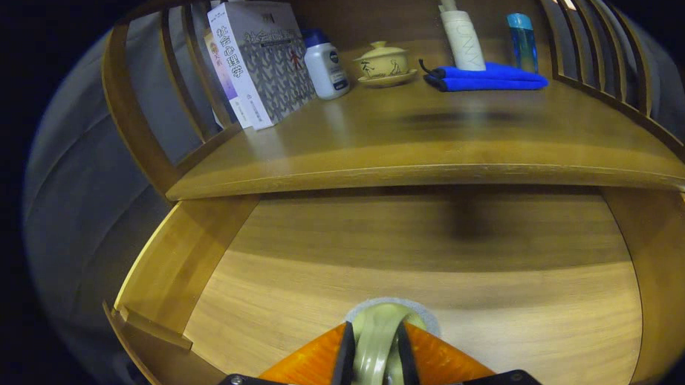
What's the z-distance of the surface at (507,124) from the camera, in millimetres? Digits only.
136
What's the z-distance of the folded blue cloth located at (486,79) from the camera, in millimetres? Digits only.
206
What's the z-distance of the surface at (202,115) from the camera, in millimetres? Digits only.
290
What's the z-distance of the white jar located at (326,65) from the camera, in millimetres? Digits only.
281
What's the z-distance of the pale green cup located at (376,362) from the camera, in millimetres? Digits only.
88
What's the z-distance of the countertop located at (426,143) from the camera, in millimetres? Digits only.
140
